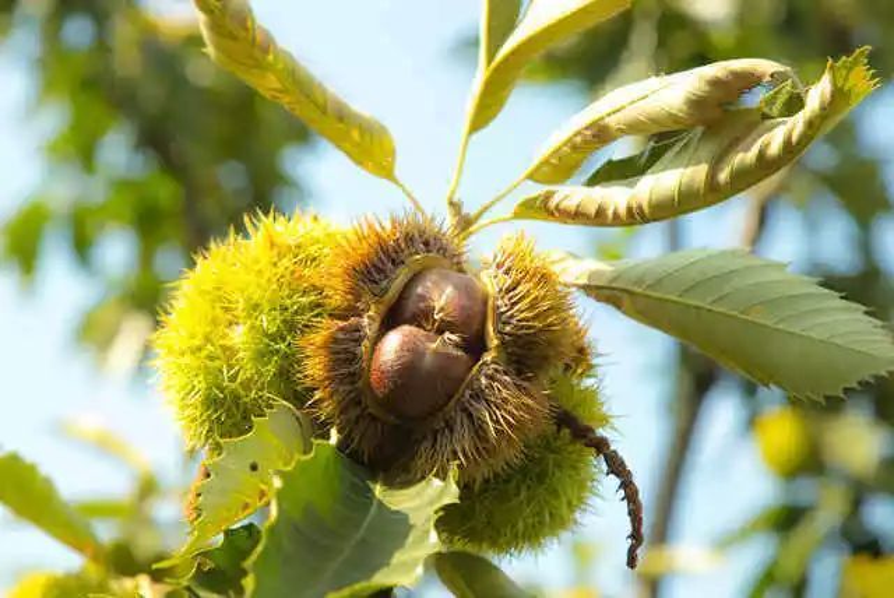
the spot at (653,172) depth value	57.8 centimetres
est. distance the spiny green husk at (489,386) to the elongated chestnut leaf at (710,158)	8.4 centimetres
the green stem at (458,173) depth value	60.0 centimetres
